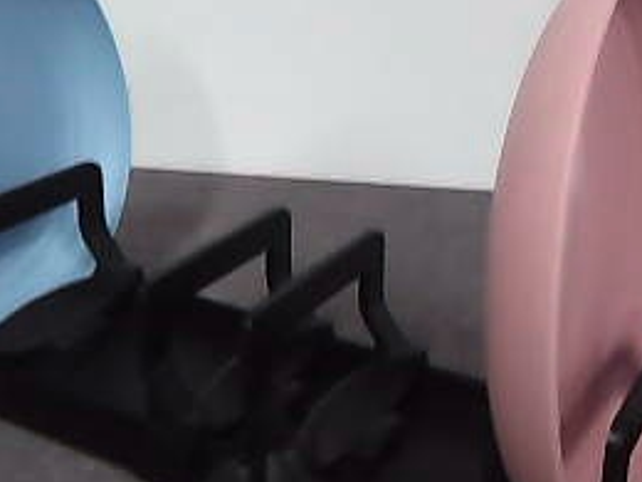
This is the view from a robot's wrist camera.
Query: Say the depth of the pink plate at (x=591, y=236).
a. 39 centimeters
b. 18 centimeters
Result: a. 39 centimeters
Query: Determine whether point (x=201, y=221) or point (x=583, y=245) is closer to the camera.
a. point (x=201, y=221)
b. point (x=583, y=245)
Result: b. point (x=583, y=245)
Query: Compare the depth of point (x=621, y=149) and point (x=428, y=270); which is closer to the camera?
a. point (x=428, y=270)
b. point (x=621, y=149)
Result: b. point (x=621, y=149)
